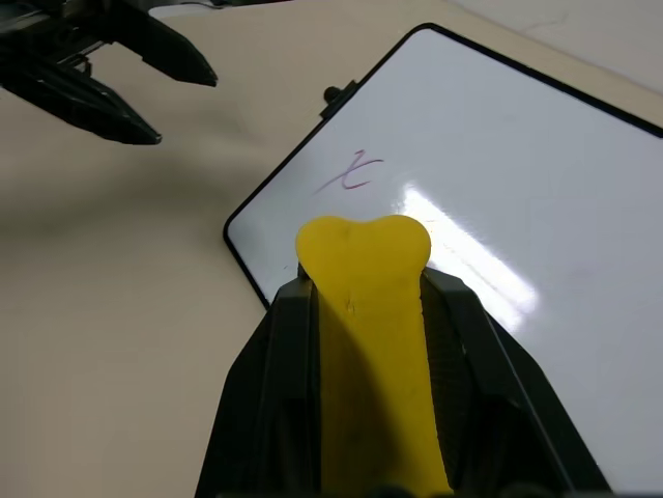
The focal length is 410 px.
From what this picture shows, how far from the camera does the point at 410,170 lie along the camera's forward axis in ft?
0.719

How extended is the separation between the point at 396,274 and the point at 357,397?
29 mm

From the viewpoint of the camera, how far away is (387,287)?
94mm

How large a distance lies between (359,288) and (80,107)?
0.545ft

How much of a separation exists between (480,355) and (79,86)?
200 millimetres

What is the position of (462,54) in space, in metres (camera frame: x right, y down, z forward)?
(0.077, -0.110, 0.229)

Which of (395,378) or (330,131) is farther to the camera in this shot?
(330,131)

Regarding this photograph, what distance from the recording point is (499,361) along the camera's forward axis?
0.212 feet

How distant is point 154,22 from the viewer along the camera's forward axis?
0.233 metres

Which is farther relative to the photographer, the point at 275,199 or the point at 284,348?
the point at 275,199

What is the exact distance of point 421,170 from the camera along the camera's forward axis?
21.6 centimetres

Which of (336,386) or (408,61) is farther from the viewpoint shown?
(408,61)

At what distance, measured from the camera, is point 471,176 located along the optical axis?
0.655 feet

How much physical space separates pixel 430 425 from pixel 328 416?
2.1 centimetres

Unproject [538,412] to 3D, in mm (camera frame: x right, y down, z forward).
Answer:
(31, 24, 59)

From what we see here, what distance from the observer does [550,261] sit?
0.169 m

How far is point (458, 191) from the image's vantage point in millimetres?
201

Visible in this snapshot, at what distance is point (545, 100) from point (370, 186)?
96 mm

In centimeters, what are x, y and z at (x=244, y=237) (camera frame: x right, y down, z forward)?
(-5.2, -0.7, 26.1)

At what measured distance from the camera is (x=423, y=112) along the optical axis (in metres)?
0.229
